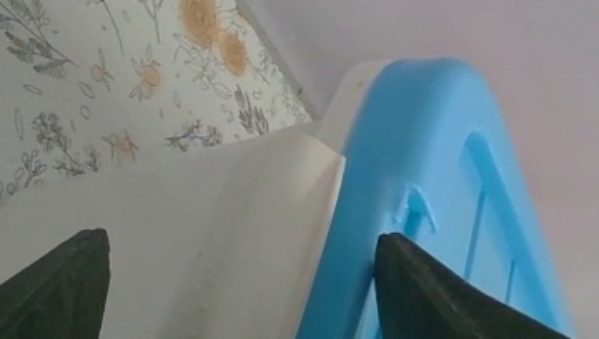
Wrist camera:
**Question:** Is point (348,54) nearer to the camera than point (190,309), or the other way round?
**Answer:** point (190,309)

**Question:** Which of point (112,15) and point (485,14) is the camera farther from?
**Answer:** point (485,14)

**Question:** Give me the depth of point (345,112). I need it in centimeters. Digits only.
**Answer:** 18.7

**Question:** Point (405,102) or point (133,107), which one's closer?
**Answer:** point (405,102)

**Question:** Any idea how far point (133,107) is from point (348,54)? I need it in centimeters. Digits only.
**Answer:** 20.3

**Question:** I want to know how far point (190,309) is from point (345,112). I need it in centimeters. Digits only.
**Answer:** 7.1

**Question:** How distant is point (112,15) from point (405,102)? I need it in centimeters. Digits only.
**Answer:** 23.1

